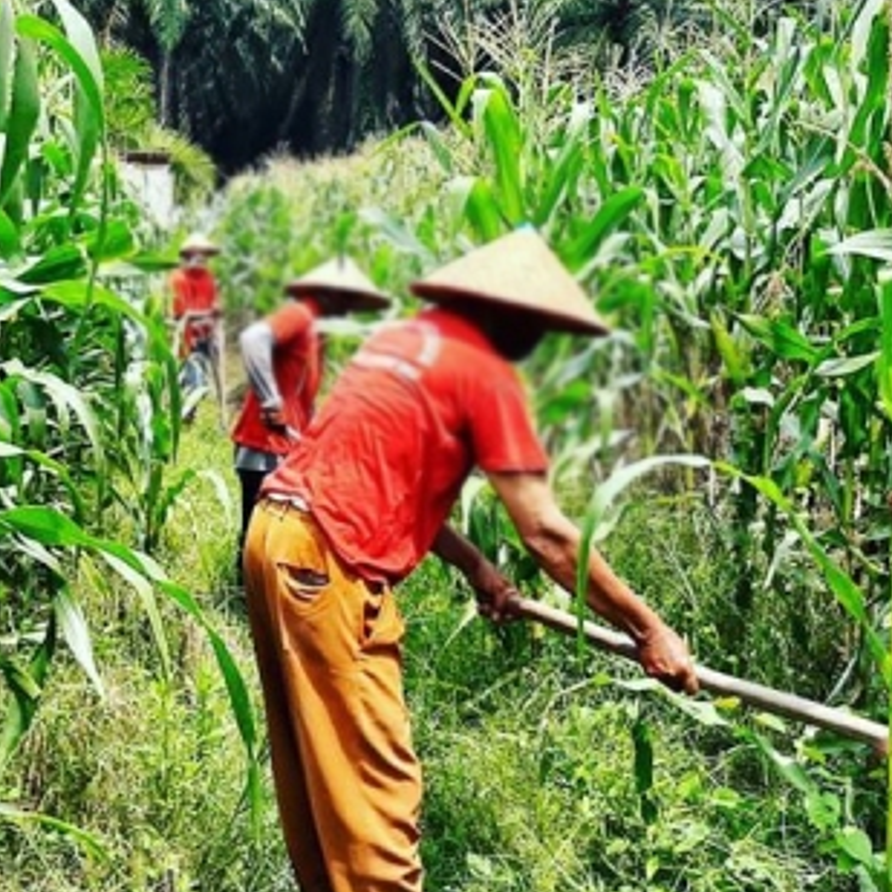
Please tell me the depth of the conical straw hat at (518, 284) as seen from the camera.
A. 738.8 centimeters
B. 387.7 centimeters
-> B.
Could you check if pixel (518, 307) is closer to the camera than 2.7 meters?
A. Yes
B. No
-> B.
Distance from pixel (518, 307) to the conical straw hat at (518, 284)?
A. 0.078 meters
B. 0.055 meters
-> B.
